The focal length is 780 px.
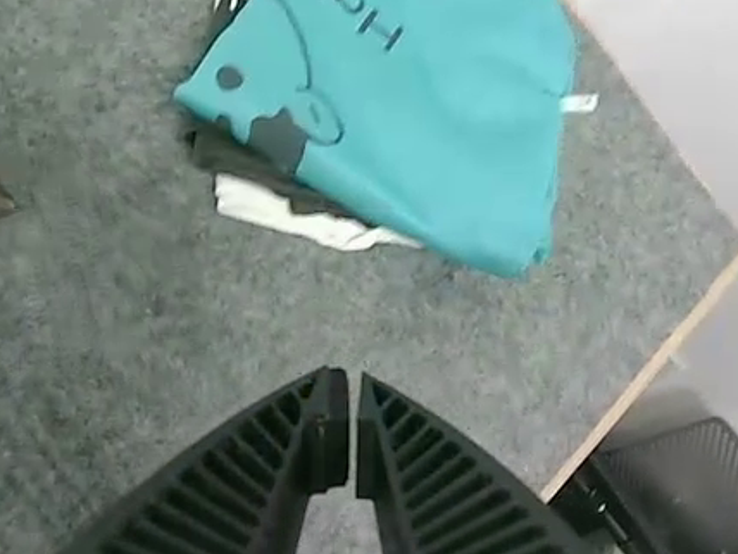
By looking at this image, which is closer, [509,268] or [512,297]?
[509,268]

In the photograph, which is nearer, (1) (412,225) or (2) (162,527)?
(2) (162,527)

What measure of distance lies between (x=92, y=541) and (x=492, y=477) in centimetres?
5.1

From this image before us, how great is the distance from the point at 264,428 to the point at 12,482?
0.548ft

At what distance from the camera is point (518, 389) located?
0.359 meters

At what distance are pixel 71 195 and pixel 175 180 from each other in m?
0.040

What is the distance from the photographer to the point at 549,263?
1.308 feet

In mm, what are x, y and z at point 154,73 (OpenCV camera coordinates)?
(-89, -85, 327)

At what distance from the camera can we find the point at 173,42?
0.338m

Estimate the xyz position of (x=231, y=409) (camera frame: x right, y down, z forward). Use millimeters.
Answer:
(-50, 49, 290)

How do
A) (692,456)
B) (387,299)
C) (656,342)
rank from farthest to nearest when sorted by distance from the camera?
(692,456)
(656,342)
(387,299)

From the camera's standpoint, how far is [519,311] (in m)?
0.378

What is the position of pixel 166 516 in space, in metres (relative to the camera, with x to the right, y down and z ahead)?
(-0.024, 0.029, 0.096)

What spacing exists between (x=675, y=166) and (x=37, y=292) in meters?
0.378

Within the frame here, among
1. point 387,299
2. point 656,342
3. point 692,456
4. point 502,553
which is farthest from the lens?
point 692,456

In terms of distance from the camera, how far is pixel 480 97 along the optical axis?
0.326 meters

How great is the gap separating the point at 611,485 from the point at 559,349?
87.9cm

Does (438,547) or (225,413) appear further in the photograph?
(225,413)

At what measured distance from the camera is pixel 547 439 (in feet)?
1.171

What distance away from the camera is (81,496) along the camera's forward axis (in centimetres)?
25.7

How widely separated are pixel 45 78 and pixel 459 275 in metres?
0.193

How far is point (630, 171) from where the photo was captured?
457 millimetres

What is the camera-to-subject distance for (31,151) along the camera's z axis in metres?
0.291
